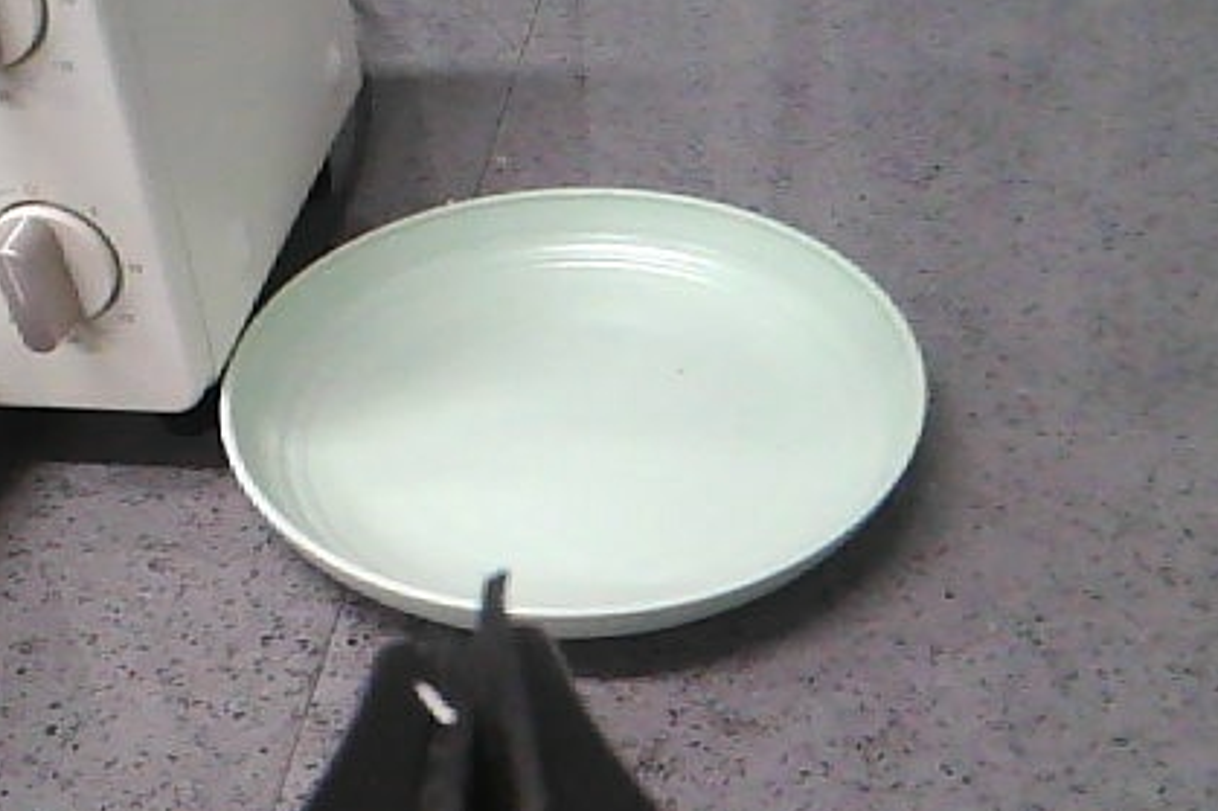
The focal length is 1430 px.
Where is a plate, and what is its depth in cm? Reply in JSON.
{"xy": [640, 402], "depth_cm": 42.5}
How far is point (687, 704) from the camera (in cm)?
34.0
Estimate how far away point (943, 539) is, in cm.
37.7
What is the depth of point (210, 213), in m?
0.397
